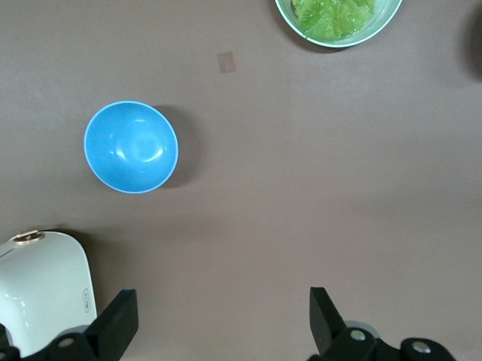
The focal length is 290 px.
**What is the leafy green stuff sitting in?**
A pale green bowl

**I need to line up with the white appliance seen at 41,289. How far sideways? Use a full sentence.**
Seen from the wrist camera, the white appliance seen at 41,289 is offset from the fingertips by 26.9 centimetres to the left.

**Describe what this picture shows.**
A robot's black gripper fingers are at the bottom edge of a view looking down on a plain greyish surface with a couple of bowls and a rounded white appliance.

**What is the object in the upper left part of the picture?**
A blue bowl

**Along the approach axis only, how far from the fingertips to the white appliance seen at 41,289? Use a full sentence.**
Looking down the gripper's axis, the fingertips are behind the white appliance seen at 41,289 by 22.8 centimetres.

